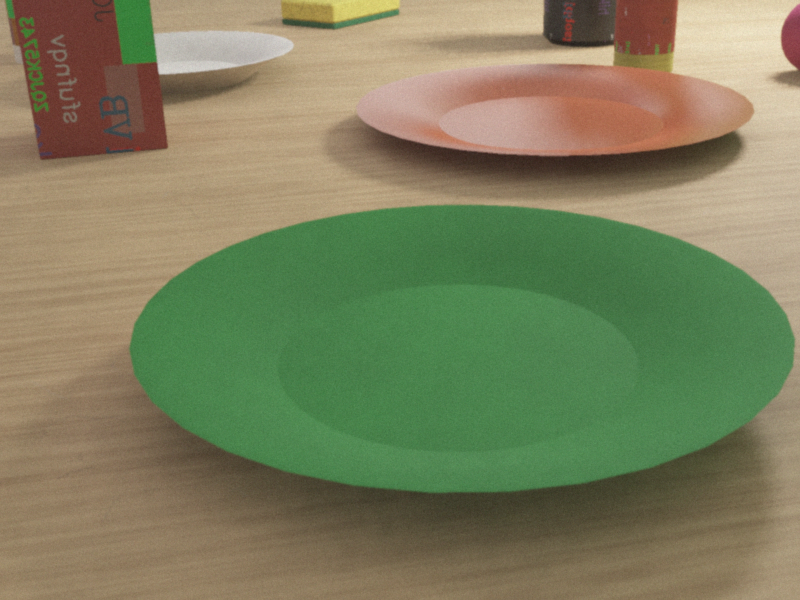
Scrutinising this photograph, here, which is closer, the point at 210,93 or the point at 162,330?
the point at 162,330

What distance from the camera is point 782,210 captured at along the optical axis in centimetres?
47.1

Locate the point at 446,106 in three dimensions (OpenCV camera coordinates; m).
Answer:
(0.030, -0.126, 0.655)

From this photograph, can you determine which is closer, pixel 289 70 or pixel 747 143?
pixel 747 143

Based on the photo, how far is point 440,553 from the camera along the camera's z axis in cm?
24.8

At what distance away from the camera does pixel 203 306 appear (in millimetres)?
349

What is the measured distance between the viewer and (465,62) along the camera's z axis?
81.8 cm

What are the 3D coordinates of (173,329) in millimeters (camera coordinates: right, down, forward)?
(-74, 10, 329)

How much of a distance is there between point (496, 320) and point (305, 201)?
0.174m

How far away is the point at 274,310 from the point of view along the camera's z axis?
0.363m

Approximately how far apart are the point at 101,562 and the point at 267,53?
2.023ft

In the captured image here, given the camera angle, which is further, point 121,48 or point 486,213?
point 121,48

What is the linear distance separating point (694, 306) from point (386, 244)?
0.126 m

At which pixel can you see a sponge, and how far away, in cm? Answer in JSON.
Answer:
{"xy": [336, 12], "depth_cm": 98.1}

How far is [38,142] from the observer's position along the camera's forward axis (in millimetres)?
581

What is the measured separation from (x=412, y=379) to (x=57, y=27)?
1.162ft

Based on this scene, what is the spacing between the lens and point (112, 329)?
372 mm

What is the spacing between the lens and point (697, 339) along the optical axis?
1.070 ft
